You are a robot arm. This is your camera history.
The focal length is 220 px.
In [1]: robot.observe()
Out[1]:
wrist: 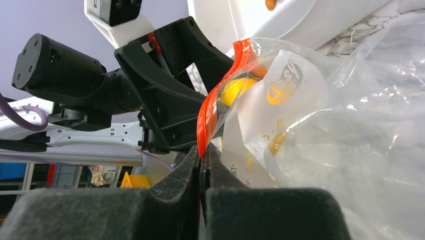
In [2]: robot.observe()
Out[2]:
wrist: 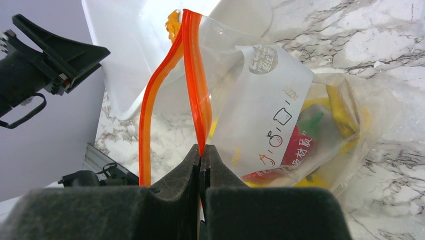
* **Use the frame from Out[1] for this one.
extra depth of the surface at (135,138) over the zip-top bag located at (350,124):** 19.9 cm.
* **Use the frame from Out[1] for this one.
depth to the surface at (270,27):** 26.9 cm.
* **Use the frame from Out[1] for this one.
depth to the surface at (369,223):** 27.1 cm.
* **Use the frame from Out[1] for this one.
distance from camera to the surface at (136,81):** 17.8 cm.
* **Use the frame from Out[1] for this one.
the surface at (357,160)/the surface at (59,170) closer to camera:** The surface at (357,160).
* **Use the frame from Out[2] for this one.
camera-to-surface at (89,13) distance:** 49.5 cm.
